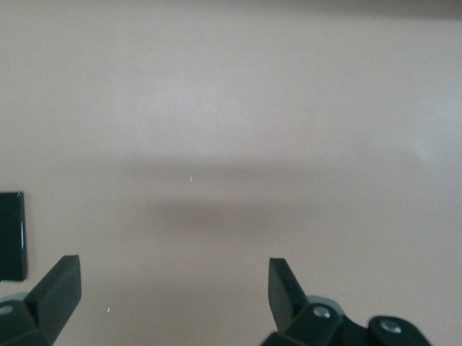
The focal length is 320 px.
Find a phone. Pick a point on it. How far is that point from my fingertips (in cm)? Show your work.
Where the fingertips would meet: at (178, 265), depth ~ 16.4 cm
Phone: at (2, 226), depth ~ 55.0 cm
Forward = object depth - fingertip depth = 55.0 - 16.4 = 38.6 cm
Right of the fingertips ~ -32.9 cm
Down from the fingertips ~ 7.5 cm
Straight-line distance = sqrt(forward**2 + right**2 + down**2) = sqrt(38.6**2 + (-32.9)**2 + 7.5**2) = 51.3 cm
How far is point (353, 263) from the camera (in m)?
0.574
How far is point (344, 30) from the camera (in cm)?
55.1
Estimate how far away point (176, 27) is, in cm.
54.4
